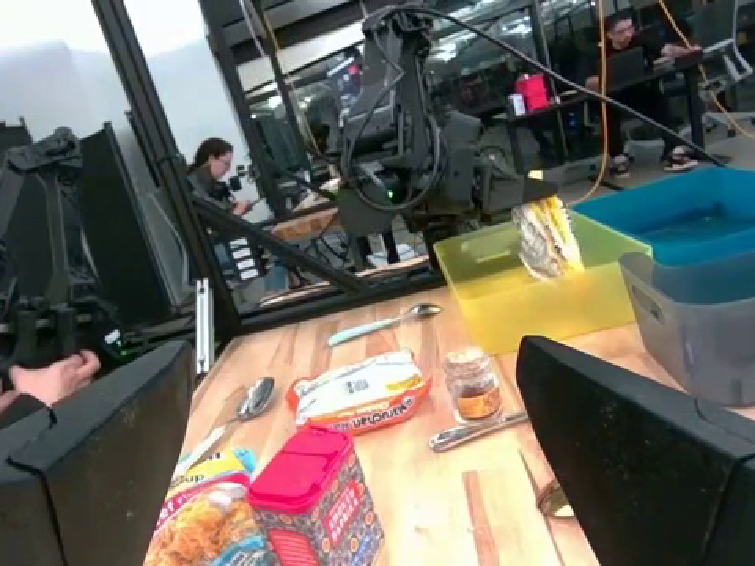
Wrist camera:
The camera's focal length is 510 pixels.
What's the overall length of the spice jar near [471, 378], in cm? roughly 5.7 cm
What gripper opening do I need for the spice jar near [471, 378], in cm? roughly 4.0 cm
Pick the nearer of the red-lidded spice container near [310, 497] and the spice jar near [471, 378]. the red-lidded spice container
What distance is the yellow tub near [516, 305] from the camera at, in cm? roughly 49.7 cm
